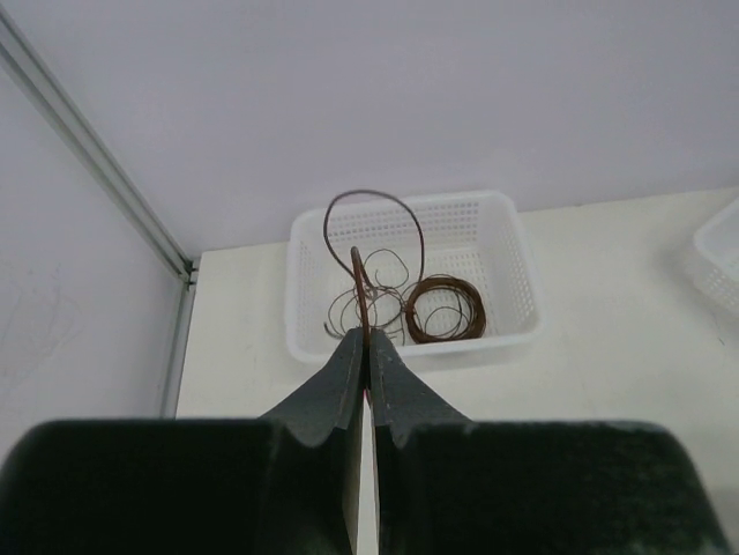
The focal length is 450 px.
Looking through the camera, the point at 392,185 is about 29 inches away.
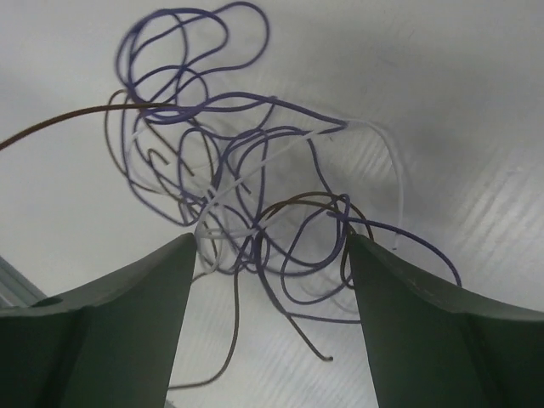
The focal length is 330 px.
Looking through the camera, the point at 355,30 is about 6 inches away.
